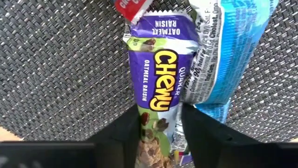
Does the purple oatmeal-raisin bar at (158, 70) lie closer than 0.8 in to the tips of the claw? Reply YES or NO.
NO

